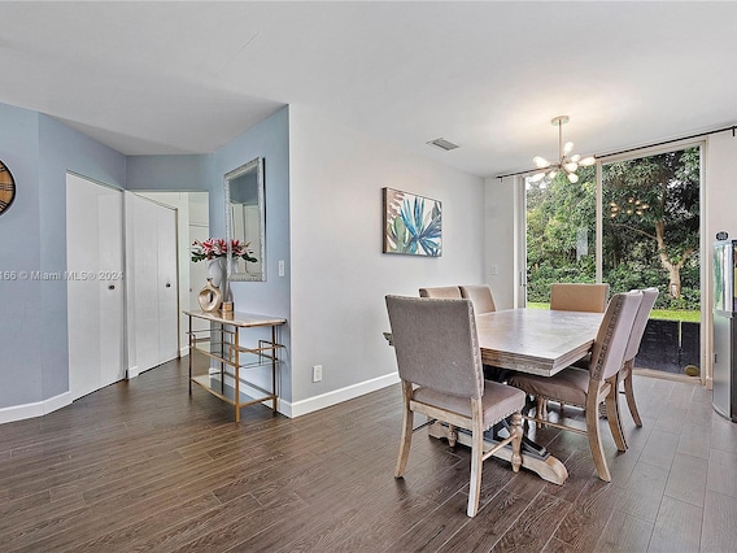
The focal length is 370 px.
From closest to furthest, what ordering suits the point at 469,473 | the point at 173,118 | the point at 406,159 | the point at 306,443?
the point at 469,473, the point at 306,443, the point at 173,118, the point at 406,159

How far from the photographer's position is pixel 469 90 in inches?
101

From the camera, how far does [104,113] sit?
2.92 m

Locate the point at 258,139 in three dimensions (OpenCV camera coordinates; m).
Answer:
(-0.95, -1.18, 3.19)

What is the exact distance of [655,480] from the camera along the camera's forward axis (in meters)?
1.86

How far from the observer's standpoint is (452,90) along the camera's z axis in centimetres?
256

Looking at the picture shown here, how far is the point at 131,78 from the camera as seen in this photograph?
2.39 m

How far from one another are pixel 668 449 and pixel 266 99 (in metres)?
3.50

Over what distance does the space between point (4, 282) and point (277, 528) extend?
2.78 metres

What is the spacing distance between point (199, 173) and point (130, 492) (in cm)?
319

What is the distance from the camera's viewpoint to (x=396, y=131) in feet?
11.0

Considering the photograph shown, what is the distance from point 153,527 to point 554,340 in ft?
6.78

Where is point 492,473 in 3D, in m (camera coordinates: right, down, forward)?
(0.67, 1.06, 1.98)

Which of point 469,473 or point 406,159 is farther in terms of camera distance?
point 406,159

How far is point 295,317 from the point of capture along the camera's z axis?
283 cm

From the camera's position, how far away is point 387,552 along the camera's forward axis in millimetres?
1419

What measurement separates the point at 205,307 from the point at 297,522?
227cm

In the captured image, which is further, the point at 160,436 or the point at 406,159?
the point at 406,159

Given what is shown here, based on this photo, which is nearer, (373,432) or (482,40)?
(482,40)

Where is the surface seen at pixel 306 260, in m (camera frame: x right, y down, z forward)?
(-0.49, -0.13, 2.91)

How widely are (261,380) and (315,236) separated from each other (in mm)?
1331

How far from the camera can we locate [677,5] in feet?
5.71

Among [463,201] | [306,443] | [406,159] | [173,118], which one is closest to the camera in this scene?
[306,443]
